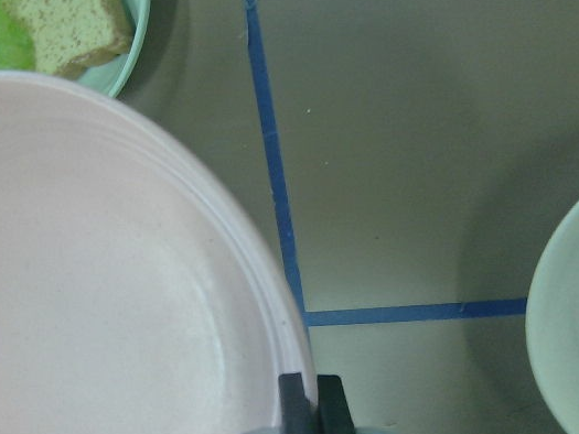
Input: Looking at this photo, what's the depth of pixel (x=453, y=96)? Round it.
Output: 0.29 meters
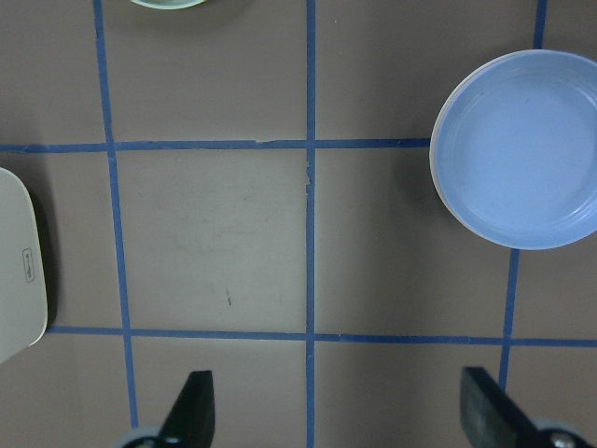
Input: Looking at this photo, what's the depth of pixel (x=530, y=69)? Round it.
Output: 0.45 meters
